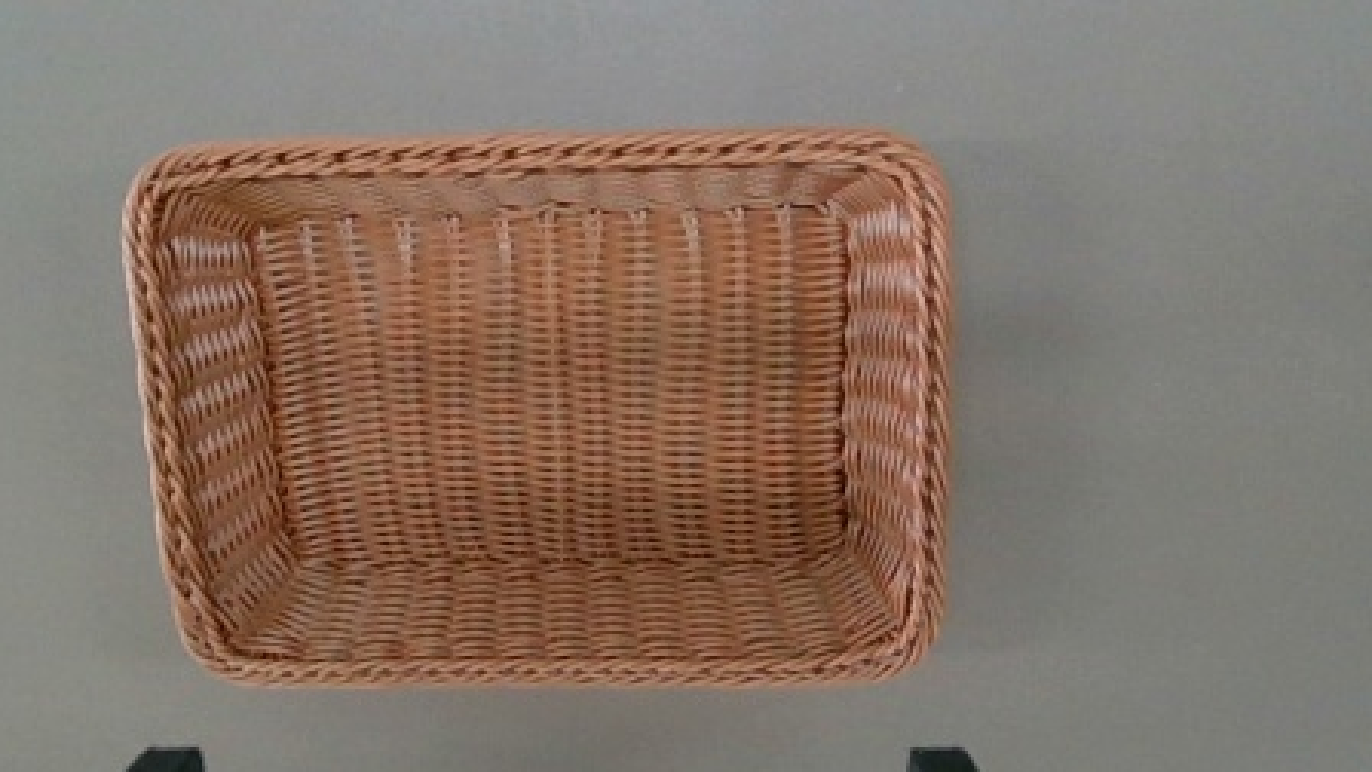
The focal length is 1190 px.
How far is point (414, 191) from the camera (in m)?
0.51
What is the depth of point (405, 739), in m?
0.60
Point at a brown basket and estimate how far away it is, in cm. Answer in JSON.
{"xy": [525, 405], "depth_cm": 55.8}
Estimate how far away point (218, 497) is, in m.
0.54
